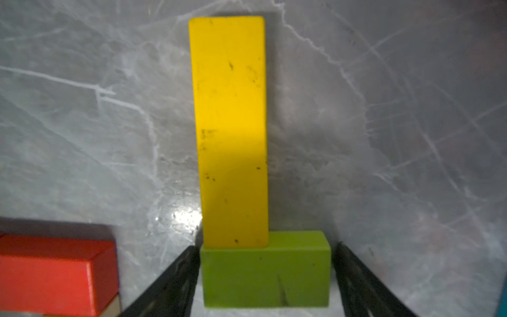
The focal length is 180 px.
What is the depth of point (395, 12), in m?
0.08
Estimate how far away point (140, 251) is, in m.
0.10
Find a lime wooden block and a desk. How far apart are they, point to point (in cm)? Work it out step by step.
Lime wooden block: at (266, 274), depth ≈ 8.3 cm
Desk: at (82, 110), depth ≈ 8.8 cm
Gap in the image plane ≈ 11.7 cm
Depth gap = 8.8 - 8.3 = 0.5 cm
Straight-line distance = √(gap in the image plane² + depth gap²) = √(11.7² + 0.5²) = 11.7 cm
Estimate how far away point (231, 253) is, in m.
0.08
